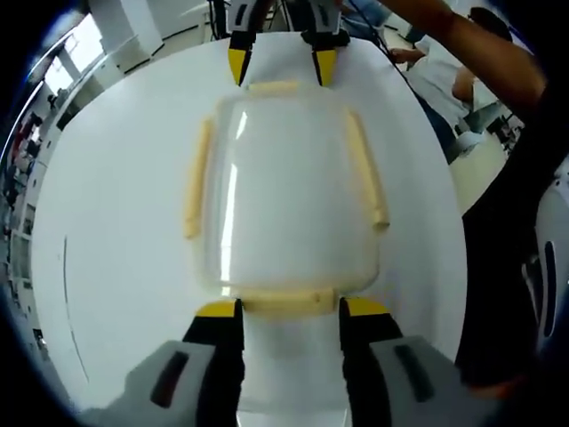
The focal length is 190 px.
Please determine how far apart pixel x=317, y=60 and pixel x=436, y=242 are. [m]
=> 0.211 m
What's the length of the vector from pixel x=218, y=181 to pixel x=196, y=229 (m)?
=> 0.045 m
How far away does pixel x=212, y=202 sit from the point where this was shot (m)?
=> 0.143 m
